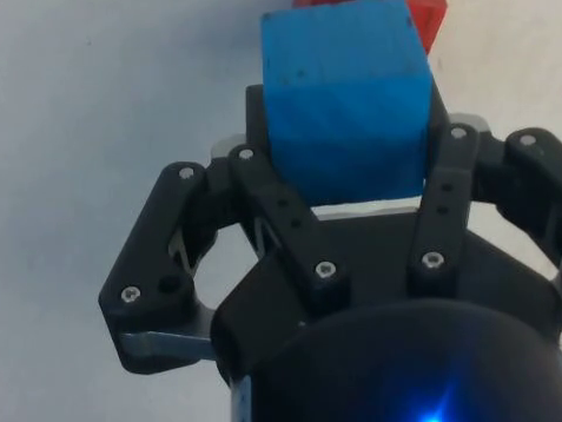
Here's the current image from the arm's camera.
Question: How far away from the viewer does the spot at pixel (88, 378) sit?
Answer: Around 516 millimetres

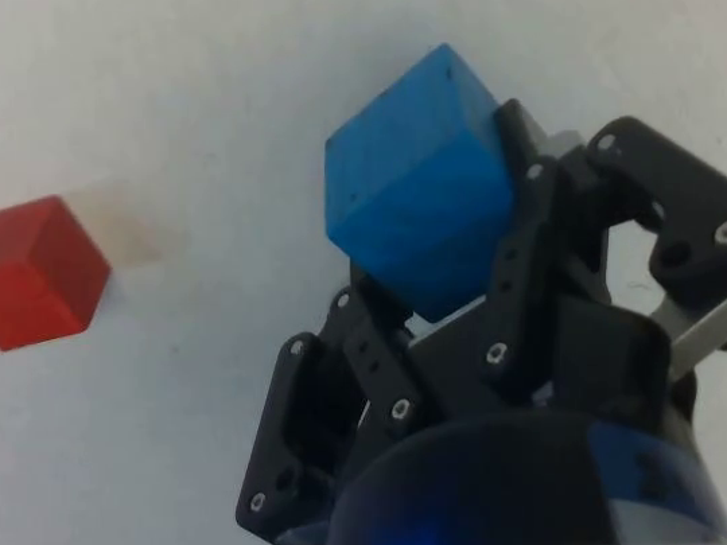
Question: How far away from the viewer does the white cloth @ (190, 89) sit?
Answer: Around 364 millimetres

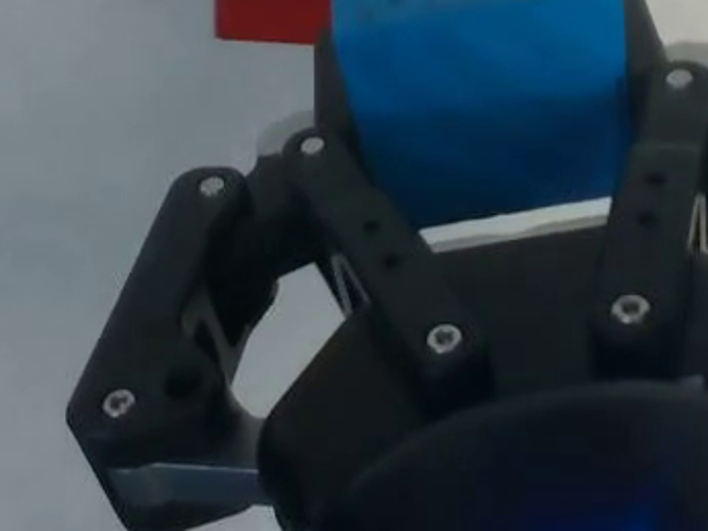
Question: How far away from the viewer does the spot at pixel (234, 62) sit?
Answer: Around 396 millimetres

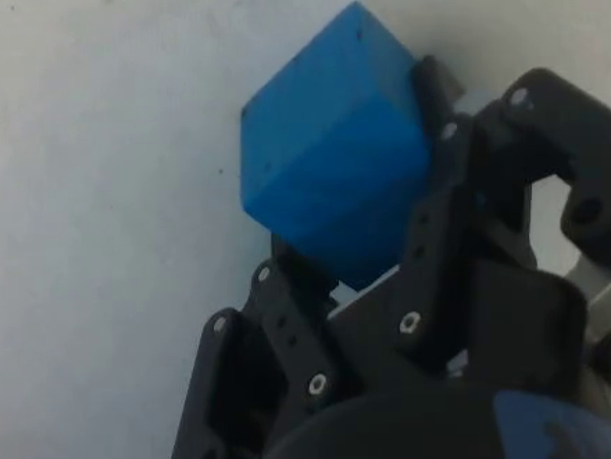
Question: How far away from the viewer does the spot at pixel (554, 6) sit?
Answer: Around 250 millimetres

